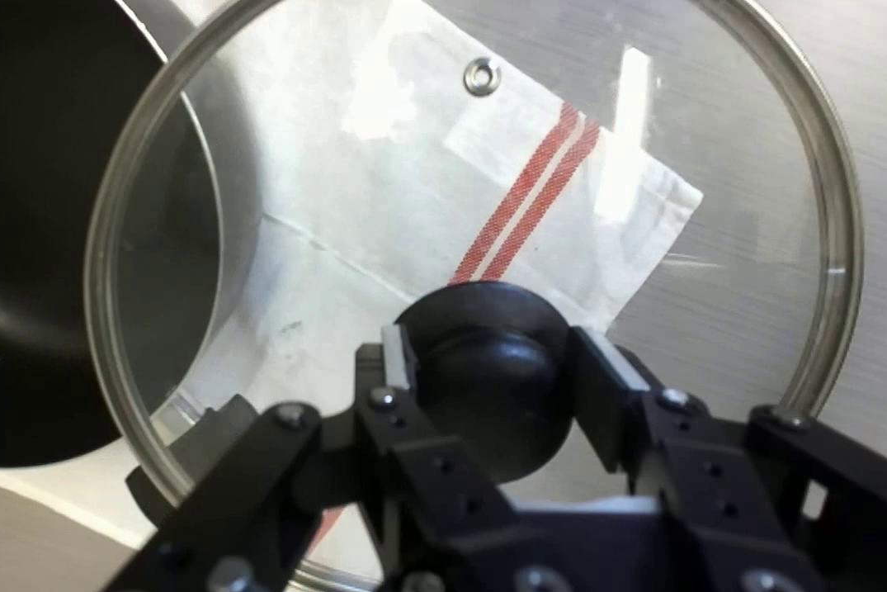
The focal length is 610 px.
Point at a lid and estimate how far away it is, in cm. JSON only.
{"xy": [577, 149], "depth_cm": 32.1}
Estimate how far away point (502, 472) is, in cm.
15.7
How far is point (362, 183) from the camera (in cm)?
33.8
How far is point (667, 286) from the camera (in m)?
0.346
